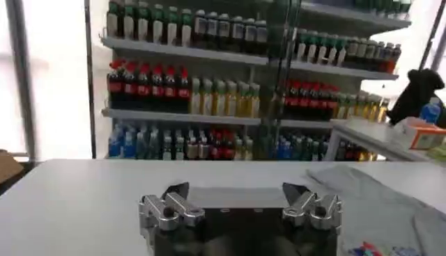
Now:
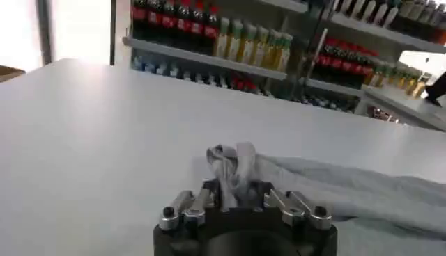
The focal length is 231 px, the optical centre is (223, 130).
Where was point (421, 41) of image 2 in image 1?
[372, 72]
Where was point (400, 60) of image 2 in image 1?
[361, 89]
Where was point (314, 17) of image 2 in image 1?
[275, 66]
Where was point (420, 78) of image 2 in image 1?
[381, 103]
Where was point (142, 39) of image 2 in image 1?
[120, 108]
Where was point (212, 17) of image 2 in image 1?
[183, 80]
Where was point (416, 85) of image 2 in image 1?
[379, 110]
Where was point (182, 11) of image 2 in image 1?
[156, 79]
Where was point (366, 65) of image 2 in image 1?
[331, 99]
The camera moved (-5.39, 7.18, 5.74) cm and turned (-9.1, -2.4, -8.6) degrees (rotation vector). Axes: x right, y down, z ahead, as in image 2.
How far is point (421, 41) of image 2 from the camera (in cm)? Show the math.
Same point in image 1: (372, 72)
Lens distortion: small
With the camera's turn undone = (372, 72) rotated by (9.1, 2.4, 8.6) degrees = (404, 55)
Disparity in x = 404 - 421 = -17 px
Pixels from centre = 404 - 223 = 181 px
Depth = (focal length · move right - pixels from centre · move ahead) / disparity = (231 · (-5.39) - 181 · 5.74) / (-17) = (-1245.09 - 1038.94) / (-17) = -2284.03 / (-17) = 134.4 cm
